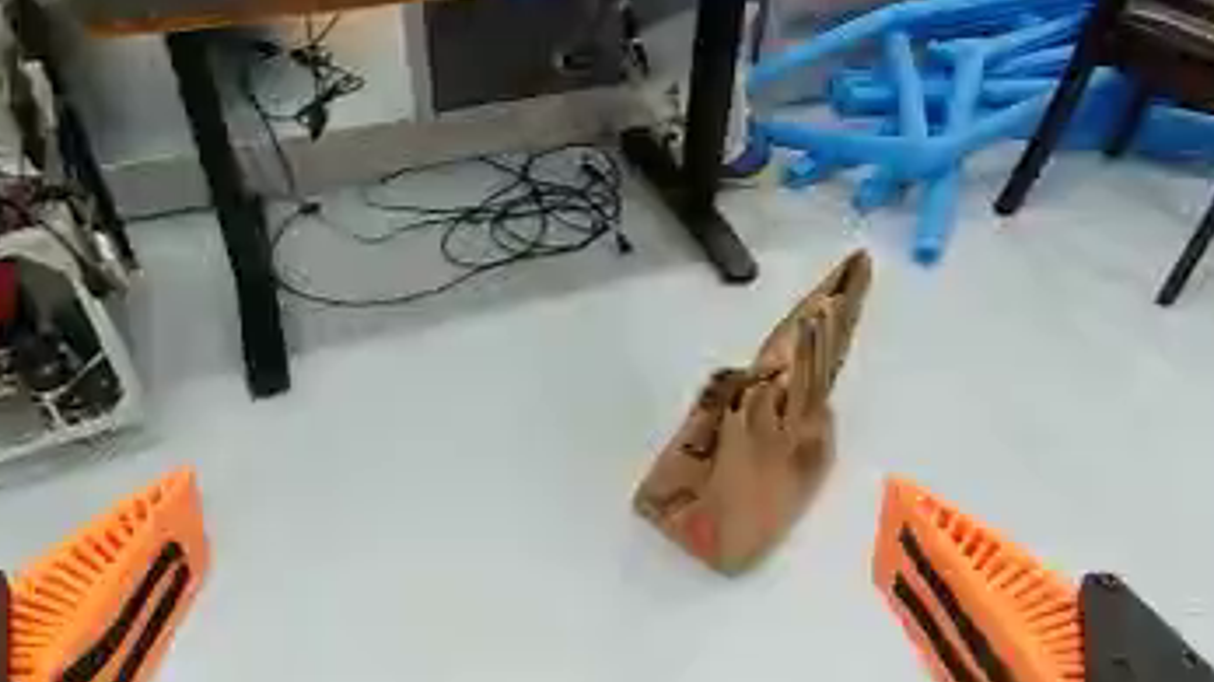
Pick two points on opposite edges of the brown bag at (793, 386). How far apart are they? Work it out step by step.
Physical size: about 44.9 cm
Endpoints: (688, 547), (870, 269)
Size in pixels = sqrt((870 - 688)^2 + (547 - 269)^2) = 332 px
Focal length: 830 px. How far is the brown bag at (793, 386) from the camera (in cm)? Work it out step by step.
Depth = focal length * physical size / size in pixels = 830 * 44.9 / 332 = 112.2 cm
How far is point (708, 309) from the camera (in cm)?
154.2
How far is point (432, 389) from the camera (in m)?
1.393
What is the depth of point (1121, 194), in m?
1.839
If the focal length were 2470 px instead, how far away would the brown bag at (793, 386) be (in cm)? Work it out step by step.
Depth = focal length * physical size / size in pixels = 2470 * 44.9 / 332 = 334.0 cm
